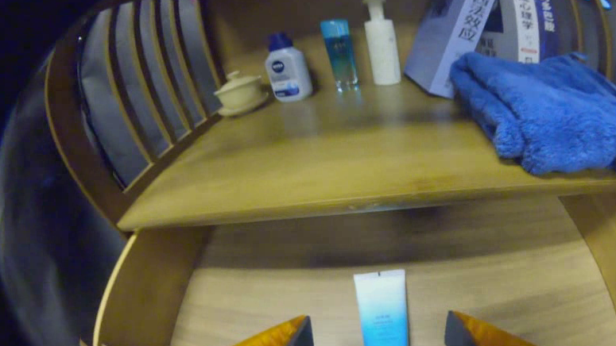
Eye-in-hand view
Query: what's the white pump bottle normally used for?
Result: dispensing liquid like soap or lotion
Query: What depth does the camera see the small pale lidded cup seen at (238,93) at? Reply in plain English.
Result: Maybe 15.4 inches.
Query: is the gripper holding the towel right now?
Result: no, the towel is lying on the shelf away from the gripper.
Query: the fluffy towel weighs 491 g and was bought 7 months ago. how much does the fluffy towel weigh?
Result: the fluffy towel weighs 491 g.
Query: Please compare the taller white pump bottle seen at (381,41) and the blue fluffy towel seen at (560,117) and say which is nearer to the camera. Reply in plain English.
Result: Closer: the blue fluffy towel
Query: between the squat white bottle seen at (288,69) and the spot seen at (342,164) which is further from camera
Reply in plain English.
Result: The squat white bottle, I'd say.
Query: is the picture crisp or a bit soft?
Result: it's a bit soft, with fine details looking blurry.
